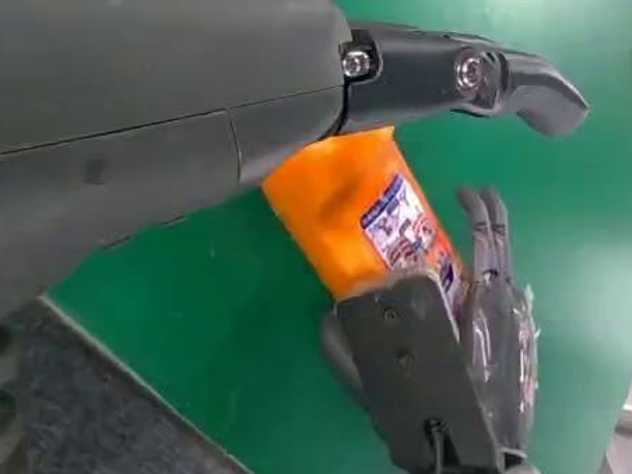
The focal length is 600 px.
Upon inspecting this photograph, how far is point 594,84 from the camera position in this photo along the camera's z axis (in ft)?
2.07

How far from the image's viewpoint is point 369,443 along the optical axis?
0.41m

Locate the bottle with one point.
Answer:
[362,213]

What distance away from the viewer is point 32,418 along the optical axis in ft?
3.42

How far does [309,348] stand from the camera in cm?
37.3

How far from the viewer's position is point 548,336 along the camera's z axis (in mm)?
585

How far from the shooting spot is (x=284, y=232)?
0.36m
